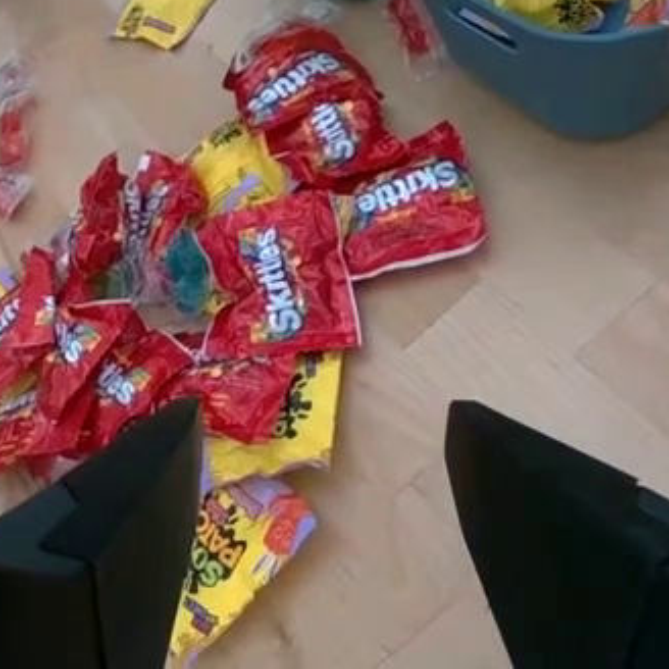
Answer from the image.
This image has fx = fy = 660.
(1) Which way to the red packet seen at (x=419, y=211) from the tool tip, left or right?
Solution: Right, as far as I can tell.
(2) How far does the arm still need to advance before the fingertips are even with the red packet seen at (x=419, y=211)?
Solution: It's 8.3 inches.
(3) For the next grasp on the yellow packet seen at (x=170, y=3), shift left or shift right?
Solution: Left!
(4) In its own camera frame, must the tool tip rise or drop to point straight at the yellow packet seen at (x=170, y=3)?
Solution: Camera frame says up.
